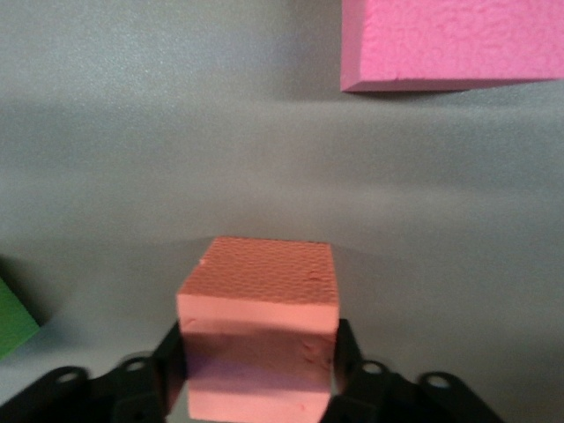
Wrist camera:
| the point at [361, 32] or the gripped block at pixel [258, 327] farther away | the gripped block at pixel [258, 327] |
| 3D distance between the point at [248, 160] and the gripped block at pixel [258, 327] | 8.0 centimeters |
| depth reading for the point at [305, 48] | 15.0 centimeters |
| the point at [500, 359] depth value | 19.3 centimeters |
